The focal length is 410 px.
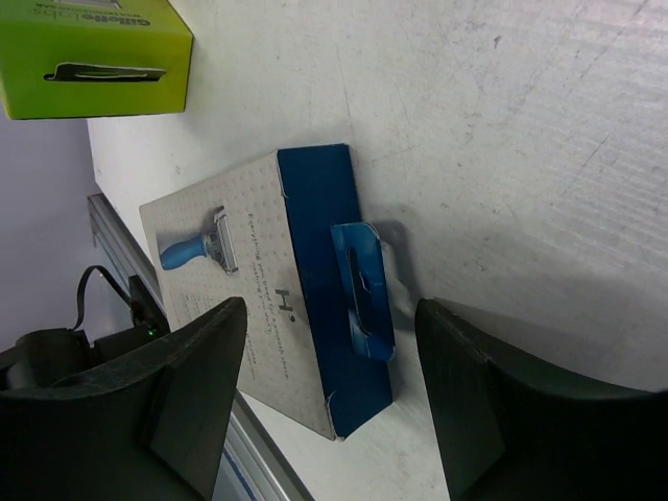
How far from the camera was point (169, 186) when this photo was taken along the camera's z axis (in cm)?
33.3

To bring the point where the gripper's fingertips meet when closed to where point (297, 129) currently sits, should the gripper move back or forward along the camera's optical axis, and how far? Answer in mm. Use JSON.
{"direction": "forward", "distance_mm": 36}

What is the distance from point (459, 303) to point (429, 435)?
0.063 meters

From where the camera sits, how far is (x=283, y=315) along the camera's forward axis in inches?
6.43

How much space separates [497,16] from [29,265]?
0.703m

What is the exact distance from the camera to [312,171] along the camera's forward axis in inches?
5.99

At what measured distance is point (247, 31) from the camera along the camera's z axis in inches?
7.80

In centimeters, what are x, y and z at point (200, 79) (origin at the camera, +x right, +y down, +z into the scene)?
(-7.9, -10.3, 24.8)

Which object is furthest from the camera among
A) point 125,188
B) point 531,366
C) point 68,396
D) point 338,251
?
point 125,188

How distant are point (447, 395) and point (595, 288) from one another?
4.7 cm

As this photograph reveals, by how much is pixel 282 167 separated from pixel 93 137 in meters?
0.463

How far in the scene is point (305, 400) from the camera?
166 mm

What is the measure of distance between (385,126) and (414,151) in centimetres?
1.6

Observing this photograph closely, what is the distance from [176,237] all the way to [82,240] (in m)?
0.498

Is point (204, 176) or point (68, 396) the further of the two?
point (204, 176)

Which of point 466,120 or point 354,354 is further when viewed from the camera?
point 354,354

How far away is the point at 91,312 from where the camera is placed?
703mm

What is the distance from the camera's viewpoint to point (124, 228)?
52.8 cm

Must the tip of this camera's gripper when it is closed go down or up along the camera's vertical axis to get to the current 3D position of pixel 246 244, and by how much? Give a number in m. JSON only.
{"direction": "up", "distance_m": 0.021}

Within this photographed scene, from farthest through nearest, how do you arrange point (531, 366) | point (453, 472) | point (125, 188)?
point (125, 188), point (453, 472), point (531, 366)

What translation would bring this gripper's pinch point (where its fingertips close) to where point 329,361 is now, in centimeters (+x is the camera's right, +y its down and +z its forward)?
(0.2, 2.4, 0.6)

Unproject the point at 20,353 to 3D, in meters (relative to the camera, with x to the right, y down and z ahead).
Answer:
(-0.272, 0.091, 0.355)

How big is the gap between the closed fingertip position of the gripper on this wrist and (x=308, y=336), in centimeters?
1.6

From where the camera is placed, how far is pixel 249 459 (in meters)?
0.336

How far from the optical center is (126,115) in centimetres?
25.5

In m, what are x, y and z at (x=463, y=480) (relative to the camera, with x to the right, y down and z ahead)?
(0.031, 0.054, 0.095)

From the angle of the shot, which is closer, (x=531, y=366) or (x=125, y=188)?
(x=531, y=366)
